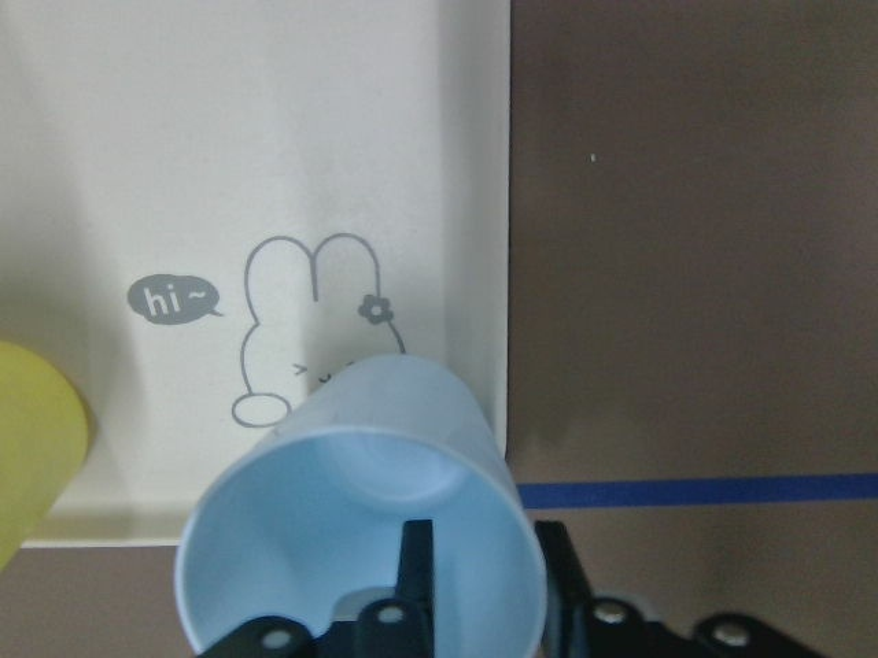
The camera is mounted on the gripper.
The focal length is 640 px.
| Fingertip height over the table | 6 cm |
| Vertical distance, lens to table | 20 cm |
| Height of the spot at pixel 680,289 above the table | 0 cm |
